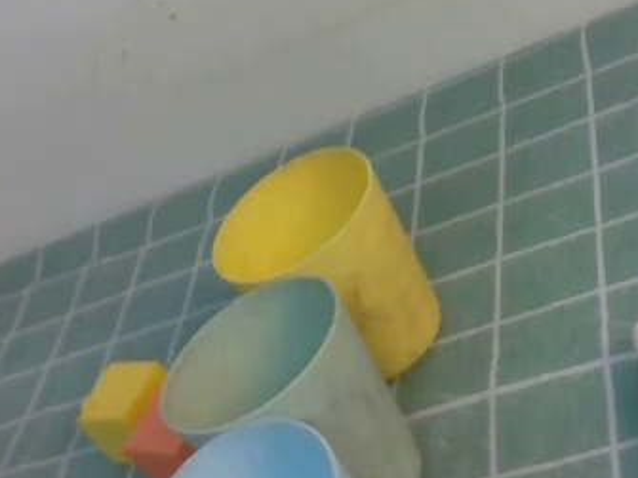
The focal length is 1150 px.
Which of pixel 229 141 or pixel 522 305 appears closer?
pixel 522 305

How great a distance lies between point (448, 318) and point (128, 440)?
5.87 inches

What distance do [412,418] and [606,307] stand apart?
3.66 inches

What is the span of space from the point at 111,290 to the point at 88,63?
0.129 metres

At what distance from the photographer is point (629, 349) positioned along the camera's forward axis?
44.4 centimetres

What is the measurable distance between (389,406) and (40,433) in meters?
0.231

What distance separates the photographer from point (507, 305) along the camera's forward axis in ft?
1.635

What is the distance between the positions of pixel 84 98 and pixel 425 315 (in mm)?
275

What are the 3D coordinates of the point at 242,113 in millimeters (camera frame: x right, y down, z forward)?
(-44, -73, 669)

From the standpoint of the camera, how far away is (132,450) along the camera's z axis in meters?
0.494

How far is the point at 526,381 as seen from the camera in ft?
1.514

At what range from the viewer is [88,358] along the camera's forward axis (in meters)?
0.622

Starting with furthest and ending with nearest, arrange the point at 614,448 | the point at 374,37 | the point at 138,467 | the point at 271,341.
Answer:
1. the point at 374,37
2. the point at 138,467
3. the point at 271,341
4. the point at 614,448

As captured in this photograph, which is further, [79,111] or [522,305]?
[79,111]

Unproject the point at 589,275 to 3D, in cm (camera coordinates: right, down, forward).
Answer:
(11.5, 1.5, 48.5)

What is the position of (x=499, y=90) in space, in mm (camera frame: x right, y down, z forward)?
(97, -80, 613)

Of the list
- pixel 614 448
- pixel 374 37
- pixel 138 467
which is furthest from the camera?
pixel 374 37

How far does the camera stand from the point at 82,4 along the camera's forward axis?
630 millimetres

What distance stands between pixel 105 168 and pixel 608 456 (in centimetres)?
39.1

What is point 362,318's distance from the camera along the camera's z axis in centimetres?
47.5

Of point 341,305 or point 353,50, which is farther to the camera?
point 353,50

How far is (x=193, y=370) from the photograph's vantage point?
453mm

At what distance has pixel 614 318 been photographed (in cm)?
46.0
